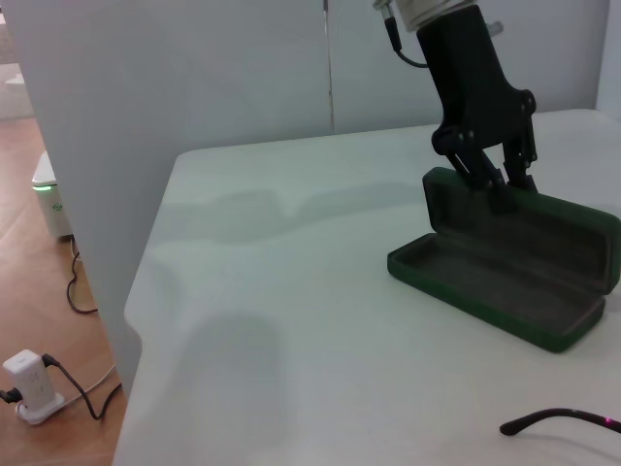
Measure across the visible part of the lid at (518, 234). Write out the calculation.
Real size ≈ 6.5 cm
Edges: (510, 262), (533, 192)
Size in pixels = √((533 - 510)² + (262 - 192)²) = 74 px
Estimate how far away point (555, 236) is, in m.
0.469
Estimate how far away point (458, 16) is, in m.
0.436
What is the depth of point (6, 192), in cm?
249.2
